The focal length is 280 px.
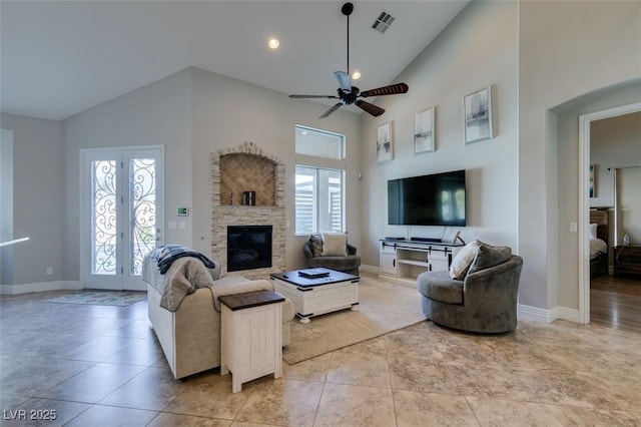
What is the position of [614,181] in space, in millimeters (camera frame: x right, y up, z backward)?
(6279, 674, -6066)

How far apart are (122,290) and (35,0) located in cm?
419

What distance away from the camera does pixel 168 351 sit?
2463mm

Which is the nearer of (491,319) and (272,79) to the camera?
(491,319)

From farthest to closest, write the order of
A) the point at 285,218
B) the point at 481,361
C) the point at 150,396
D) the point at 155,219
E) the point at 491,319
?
1. the point at 285,218
2. the point at 155,219
3. the point at 491,319
4. the point at 481,361
5. the point at 150,396

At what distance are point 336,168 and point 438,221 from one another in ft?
8.79

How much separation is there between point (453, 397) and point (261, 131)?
5139 millimetres

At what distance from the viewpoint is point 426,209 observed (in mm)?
5438

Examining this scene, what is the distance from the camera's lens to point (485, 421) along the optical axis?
1845 millimetres

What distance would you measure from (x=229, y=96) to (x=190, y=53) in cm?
91

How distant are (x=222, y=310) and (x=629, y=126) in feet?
27.1

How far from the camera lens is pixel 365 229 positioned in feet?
23.1

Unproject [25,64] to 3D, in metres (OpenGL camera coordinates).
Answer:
(-4.07, 2.05, -3.92)

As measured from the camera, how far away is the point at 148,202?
5.03m

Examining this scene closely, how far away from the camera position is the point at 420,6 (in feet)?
15.3

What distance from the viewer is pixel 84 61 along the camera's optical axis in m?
4.12

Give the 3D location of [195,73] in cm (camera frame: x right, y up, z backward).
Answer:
(-215, 241, -490)

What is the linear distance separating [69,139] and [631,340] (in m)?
8.59

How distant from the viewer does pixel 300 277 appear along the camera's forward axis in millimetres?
4012

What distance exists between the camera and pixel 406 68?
6039 millimetres

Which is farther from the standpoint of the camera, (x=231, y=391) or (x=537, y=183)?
(x=537, y=183)

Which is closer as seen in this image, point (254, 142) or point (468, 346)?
point (468, 346)

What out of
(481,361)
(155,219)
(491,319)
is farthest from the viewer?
(155,219)
